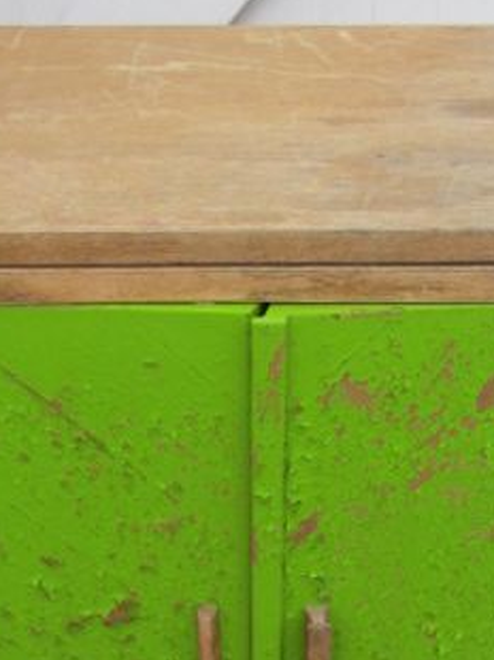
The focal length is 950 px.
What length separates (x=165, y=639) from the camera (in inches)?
37.5

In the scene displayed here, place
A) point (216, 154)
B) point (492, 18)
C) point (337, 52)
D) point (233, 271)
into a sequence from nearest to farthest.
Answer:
point (233, 271), point (216, 154), point (337, 52), point (492, 18)

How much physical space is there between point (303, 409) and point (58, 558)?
0.29 meters

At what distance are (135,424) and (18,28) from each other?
702mm

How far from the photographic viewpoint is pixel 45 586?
93 centimetres

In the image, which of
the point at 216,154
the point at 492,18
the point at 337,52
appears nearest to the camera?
the point at 216,154

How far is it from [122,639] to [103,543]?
126 mm

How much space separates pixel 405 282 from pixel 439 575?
0.32m

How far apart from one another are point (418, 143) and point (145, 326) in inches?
13.3

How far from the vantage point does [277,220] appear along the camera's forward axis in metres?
0.78

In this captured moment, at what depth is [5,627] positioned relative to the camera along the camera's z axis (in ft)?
3.14

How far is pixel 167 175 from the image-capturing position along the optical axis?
2.87 feet

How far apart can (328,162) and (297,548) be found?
361 mm

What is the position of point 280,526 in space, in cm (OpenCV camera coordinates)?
(3, 18, 87)

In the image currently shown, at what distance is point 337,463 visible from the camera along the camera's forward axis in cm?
84

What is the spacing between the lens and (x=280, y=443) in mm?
826

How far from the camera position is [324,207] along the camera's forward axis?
0.81 m

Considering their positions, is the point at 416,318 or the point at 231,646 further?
the point at 231,646

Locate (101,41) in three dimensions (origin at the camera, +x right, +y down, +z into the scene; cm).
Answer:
(-18, -36, 125)

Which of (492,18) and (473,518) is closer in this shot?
(473,518)

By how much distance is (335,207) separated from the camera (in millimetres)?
807

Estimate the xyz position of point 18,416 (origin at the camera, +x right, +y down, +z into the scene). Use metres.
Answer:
(-0.20, 0.08, 0.85)

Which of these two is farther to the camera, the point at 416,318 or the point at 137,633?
the point at 137,633
